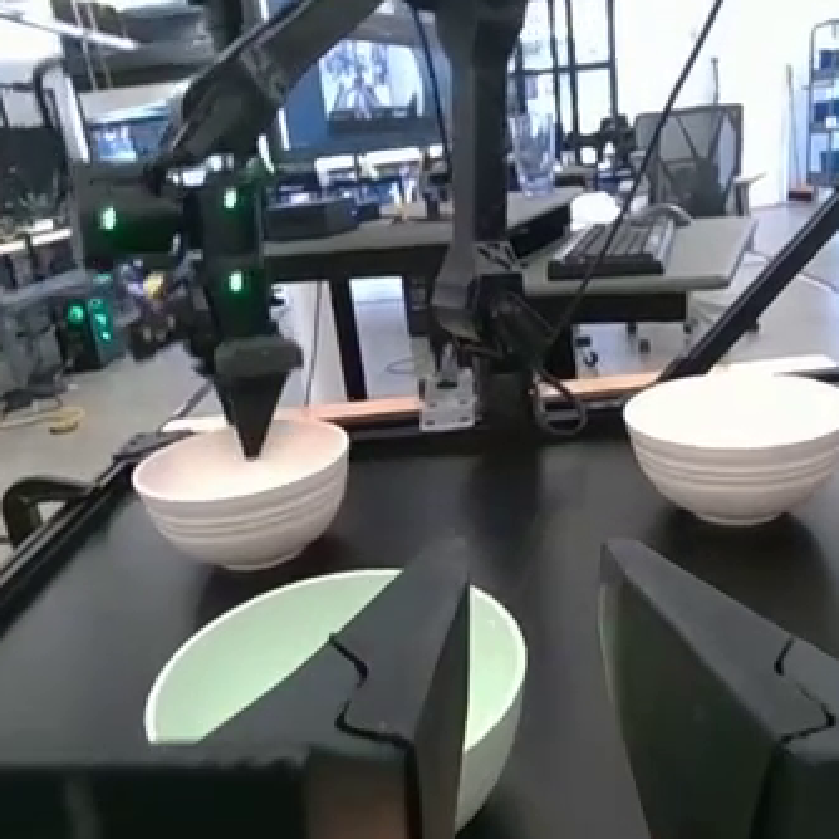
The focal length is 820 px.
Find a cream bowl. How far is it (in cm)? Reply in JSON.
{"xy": [239, 508], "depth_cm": 50.9}
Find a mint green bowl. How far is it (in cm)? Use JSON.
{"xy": [249, 646], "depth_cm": 37.3}
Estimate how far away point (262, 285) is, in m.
0.586
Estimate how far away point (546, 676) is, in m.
0.425
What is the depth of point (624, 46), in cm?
406.9
